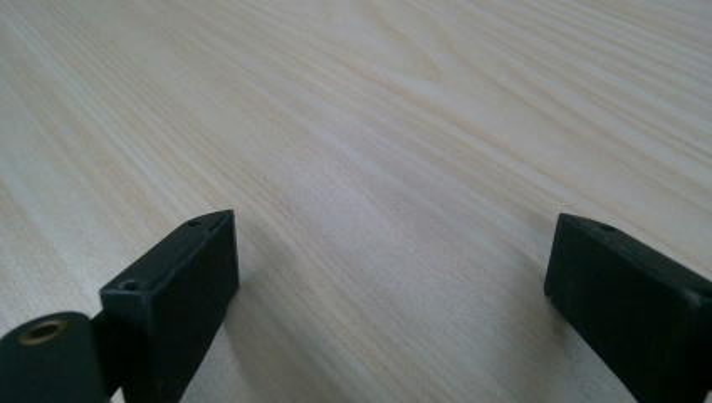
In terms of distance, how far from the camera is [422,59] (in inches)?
5.65

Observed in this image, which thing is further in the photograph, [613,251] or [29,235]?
[29,235]

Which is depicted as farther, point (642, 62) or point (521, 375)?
point (642, 62)

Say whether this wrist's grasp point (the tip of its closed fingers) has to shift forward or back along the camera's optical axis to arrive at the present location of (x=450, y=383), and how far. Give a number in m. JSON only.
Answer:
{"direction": "back", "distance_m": 0.021}

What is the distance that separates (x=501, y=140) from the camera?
125 millimetres

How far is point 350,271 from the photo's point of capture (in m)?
0.105

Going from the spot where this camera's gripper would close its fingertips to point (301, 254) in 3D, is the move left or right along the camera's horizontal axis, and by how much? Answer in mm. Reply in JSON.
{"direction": "left", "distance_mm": 25}

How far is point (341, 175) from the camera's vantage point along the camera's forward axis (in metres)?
0.120

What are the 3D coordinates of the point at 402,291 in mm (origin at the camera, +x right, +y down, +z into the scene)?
(13, 25, 102)

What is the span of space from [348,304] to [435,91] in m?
0.084

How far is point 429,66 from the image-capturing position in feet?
0.465

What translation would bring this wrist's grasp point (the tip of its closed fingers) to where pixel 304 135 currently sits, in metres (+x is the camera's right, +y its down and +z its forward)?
(-0.026, -0.032, 0.015)

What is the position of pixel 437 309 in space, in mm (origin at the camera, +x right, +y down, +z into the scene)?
(23, 29, 100)

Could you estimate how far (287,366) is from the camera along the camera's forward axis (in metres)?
0.094

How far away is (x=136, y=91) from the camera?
0.138 metres

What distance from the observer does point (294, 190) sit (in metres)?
0.117

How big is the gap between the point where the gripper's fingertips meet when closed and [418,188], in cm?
1.8

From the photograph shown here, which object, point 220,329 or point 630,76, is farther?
point 630,76

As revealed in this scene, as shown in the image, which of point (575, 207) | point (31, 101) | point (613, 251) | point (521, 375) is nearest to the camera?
point (613, 251)

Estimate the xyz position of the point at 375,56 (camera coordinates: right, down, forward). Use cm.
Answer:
(0.8, -5.8, 14.5)

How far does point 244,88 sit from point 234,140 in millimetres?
24

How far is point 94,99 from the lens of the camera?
5.35 inches

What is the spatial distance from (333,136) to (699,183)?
12.0cm

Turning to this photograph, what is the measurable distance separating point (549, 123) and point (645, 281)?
8.3 centimetres

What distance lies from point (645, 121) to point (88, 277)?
7.45 inches

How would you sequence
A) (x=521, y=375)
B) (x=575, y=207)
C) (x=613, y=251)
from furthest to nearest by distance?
(x=575, y=207) > (x=521, y=375) > (x=613, y=251)

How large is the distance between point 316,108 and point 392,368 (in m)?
0.090
